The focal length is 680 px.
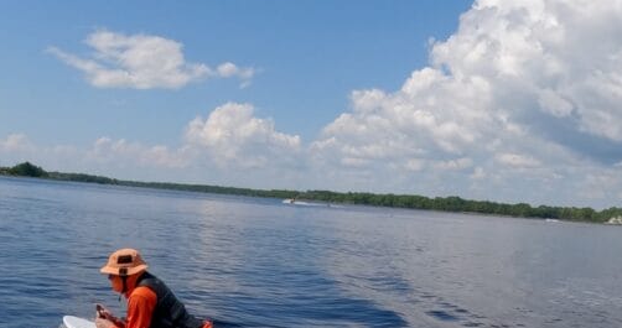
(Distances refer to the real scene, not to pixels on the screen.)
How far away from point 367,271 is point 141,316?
1061 inches

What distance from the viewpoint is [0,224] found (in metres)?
46.2

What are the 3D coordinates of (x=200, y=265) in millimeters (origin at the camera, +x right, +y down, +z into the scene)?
(-5680, 5135, 34490)

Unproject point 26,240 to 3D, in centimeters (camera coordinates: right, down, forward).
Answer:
(-1618, 441, 3760)

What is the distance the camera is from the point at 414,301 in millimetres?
29012

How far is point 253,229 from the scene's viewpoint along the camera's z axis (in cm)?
7040

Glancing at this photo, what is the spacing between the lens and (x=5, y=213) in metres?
57.9

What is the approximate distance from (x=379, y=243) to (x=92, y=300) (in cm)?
4643

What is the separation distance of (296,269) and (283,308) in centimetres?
1351

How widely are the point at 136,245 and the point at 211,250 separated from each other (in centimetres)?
467

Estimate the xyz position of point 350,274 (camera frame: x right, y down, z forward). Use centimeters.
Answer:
(196, 588, 3752)

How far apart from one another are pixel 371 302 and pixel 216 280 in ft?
21.7

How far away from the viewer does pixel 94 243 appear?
133ft

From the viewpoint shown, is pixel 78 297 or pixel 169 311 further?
pixel 78 297

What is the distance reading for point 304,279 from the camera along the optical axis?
110 ft

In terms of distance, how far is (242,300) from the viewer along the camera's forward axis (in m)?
24.9

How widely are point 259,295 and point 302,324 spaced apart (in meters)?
5.50

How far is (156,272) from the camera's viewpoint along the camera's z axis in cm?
3032

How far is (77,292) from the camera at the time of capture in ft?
74.3
